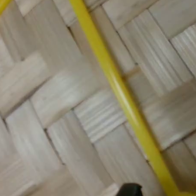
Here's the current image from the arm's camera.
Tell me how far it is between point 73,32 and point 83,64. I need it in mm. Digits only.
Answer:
12
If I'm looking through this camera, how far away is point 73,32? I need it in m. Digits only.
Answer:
0.146
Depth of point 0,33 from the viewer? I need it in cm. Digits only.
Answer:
16.0
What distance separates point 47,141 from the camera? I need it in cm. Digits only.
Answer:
15.1
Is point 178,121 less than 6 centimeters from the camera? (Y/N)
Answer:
N.
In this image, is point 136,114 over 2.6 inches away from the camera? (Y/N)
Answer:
Y.
